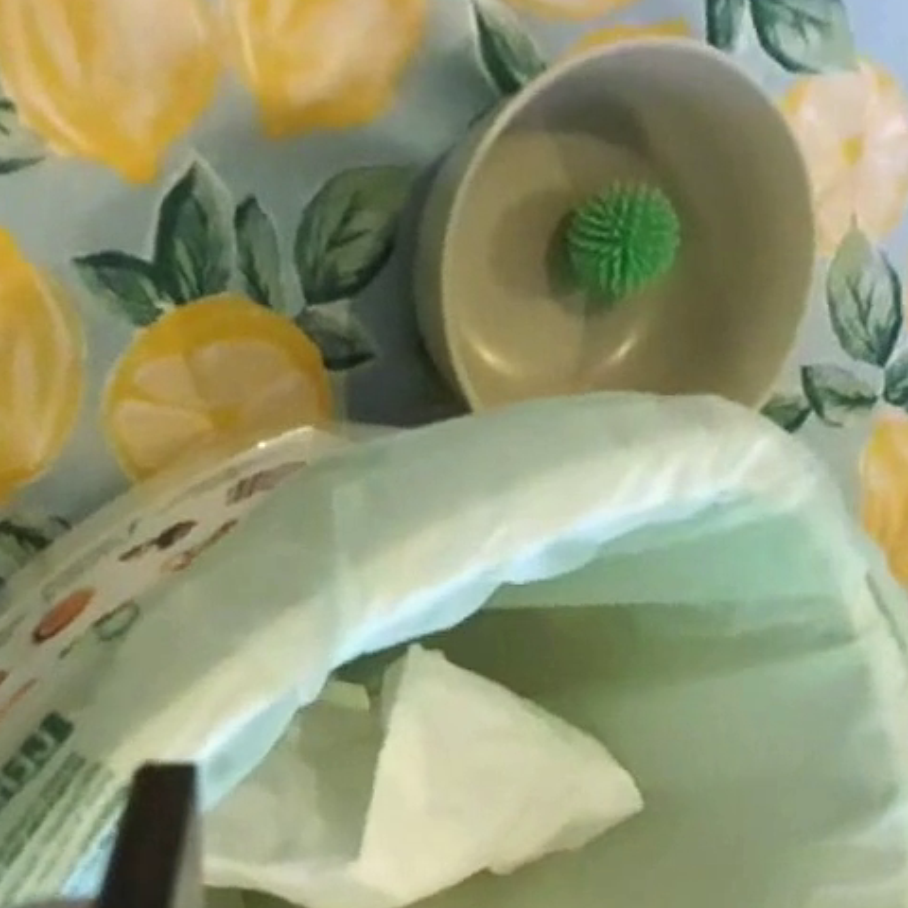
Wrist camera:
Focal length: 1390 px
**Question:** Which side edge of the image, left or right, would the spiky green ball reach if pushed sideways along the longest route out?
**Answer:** left

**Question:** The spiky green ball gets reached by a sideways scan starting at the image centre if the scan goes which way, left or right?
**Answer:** right

